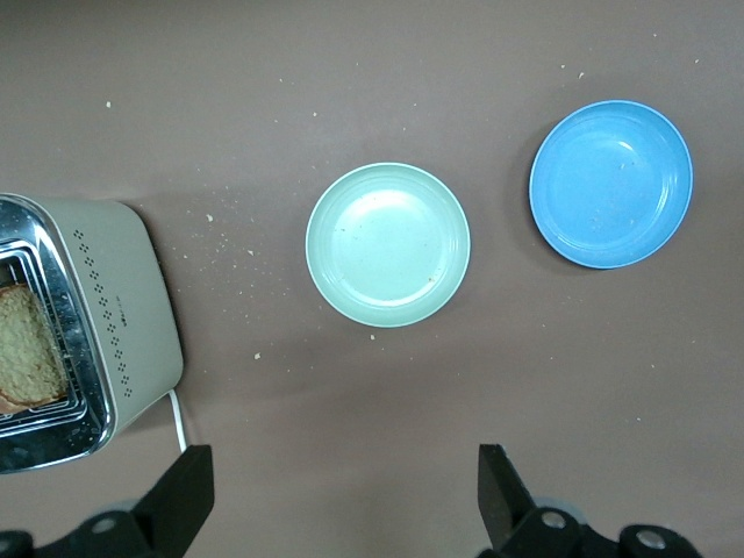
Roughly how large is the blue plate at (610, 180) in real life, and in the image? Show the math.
Physical size ≈ 19.9 cm
Edges: (611, 100), (611, 267)
Size in the image = 267 - 100 = 167 px
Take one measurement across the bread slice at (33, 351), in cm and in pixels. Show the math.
Physical size ≈ 9.9 cm
Edges: (33, 293), (33, 407)
Size in the image = 407 - 293 = 114 px
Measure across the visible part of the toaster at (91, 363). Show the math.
Physical size ≈ 25.0 cm
Edges: (91, 200), (91, 452)
Size in the image = 452 - 200 = 252 px
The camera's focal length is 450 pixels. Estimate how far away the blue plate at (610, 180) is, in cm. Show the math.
Depth = focal length · physical size / size in the image = 450 · 19.9 / 167 = 53.6 cm
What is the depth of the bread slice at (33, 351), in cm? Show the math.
Depth = focal length · physical size / size in the image = 450 · 9.9 / 114 = 39.1 cm
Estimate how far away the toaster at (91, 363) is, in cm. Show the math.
Depth = focal length · physical size / size in the image = 450 · 25.0 / 252 = 44.6 cm
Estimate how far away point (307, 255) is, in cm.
54.0
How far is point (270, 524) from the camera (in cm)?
61.8
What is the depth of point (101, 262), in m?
0.44
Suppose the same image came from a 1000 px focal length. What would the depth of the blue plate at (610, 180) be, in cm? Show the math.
Depth = focal length · physical size / size in the image = 1000 · 19.9 / 167 = 119.2 cm
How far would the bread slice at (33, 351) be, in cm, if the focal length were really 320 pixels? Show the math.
Depth = focal length · physical size / size in the image = 320 · 9.9 / 114 = 27.8 cm
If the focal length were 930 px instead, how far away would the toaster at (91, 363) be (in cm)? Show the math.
Depth = focal length · physical size / size in the image = 930 · 25.0 / 252 = 92.3 cm
